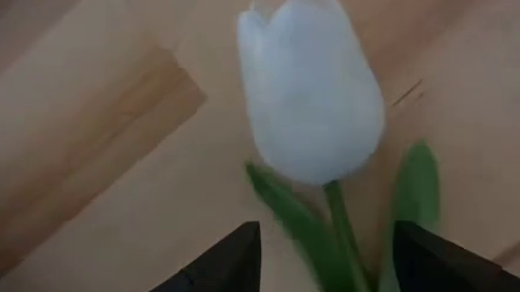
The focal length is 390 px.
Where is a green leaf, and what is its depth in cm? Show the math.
Location: (304, 225)
Edge pixels: (299, 251), (331, 230)
Size in the image = sqrt((331 - 299)**2 + (251 - 230)**2) = 38 px
Physical size ~ 1.2 cm
Distance from the camera = focal length * physical size / size in the image = 390 * 1.2 / 38 = 12.3 cm
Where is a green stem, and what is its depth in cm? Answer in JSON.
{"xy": [333, 191], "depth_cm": 12.1}
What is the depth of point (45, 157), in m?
0.122
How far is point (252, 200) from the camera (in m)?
0.123
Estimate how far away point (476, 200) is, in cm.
12.1
